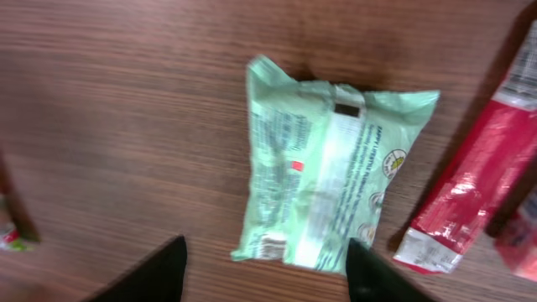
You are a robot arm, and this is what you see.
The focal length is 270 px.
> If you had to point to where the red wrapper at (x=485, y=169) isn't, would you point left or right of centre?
Left
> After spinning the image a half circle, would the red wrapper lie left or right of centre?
Left
